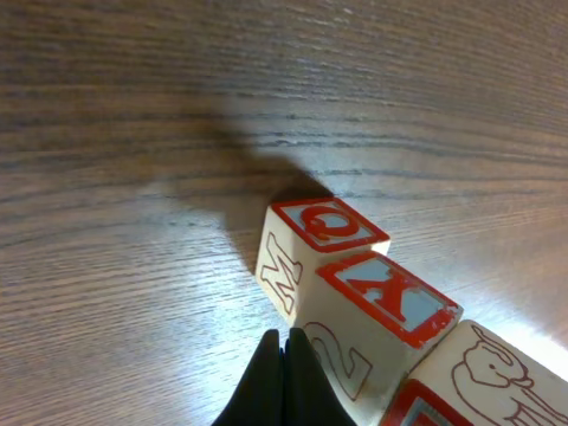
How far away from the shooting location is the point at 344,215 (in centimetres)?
12.5

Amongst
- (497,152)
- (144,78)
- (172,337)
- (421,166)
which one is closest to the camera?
(144,78)

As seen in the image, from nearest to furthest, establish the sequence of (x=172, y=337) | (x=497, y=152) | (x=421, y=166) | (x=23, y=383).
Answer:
(x=23, y=383), (x=172, y=337), (x=421, y=166), (x=497, y=152)

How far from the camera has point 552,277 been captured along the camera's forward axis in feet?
1.135

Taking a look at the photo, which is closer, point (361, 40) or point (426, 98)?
point (361, 40)

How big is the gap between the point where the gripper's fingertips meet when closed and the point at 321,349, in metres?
0.011

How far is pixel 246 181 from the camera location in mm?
117

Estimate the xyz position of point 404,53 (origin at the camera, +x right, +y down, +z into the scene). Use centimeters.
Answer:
(3.9, -5.2, 12.4)

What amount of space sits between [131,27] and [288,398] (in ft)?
0.269

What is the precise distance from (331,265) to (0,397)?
10.2 centimetres

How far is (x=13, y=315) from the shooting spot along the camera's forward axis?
99 mm

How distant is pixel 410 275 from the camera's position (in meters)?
0.103

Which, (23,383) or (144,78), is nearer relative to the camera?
(144,78)

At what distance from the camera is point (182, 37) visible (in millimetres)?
88

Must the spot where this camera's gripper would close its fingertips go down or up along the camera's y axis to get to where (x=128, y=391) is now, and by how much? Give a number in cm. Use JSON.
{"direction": "down", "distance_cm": 2.9}

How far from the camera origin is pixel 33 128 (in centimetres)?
8.1

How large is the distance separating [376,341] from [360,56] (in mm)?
82

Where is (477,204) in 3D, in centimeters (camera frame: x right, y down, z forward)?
(10.2, -0.5, 20.0)

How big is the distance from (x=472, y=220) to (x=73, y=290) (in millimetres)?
191

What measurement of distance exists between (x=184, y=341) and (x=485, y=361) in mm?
97

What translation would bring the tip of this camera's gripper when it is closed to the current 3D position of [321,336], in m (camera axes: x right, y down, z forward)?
(0.010, -0.002, 0.004)

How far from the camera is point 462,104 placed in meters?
0.153

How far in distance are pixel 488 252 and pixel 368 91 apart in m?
0.167

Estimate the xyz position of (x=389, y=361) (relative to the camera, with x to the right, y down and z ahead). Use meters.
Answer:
(0.023, 0.032, 0.082)

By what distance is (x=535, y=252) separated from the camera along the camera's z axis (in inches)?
11.31

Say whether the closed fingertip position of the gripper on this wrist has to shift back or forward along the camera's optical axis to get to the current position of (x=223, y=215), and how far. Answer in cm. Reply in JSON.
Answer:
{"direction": "forward", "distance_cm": 2.3}
